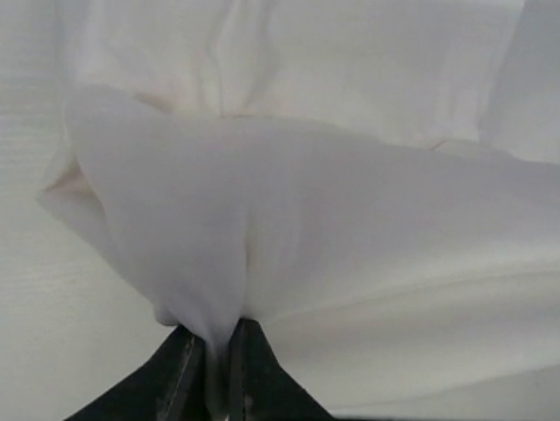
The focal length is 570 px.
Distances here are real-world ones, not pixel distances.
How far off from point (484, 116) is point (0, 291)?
278 mm

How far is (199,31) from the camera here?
264 mm

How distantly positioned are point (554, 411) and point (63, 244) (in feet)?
1.31

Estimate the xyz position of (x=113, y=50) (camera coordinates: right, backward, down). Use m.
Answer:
(-0.073, -0.253, -0.070)

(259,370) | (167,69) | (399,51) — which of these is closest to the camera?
(259,370)

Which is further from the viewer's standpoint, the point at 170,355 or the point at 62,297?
the point at 62,297

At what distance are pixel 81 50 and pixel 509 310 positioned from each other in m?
0.20

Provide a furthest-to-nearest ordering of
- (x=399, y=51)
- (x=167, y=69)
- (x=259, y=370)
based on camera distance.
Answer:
1. (x=399, y=51)
2. (x=167, y=69)
3. (x=259, y=370)

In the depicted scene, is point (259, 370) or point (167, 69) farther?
point (167, 69)

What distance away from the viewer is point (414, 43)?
30.8 centimetres

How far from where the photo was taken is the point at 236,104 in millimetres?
278

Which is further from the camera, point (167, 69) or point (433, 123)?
point (433, 123)

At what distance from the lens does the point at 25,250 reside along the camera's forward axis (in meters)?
0.27

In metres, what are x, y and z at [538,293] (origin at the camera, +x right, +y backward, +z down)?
(0.097, -0.220, 0.031)

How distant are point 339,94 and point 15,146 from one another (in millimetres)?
158

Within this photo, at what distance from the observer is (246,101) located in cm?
28.1

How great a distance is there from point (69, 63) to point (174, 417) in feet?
0.66

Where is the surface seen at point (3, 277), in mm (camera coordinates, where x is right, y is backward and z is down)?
(-136, -269, 32)

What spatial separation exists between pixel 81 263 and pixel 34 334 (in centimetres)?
4.6

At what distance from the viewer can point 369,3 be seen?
0.29 m

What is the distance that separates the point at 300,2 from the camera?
10.96 inches

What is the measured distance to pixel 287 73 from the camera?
284 mm

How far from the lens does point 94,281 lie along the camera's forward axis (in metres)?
0.29
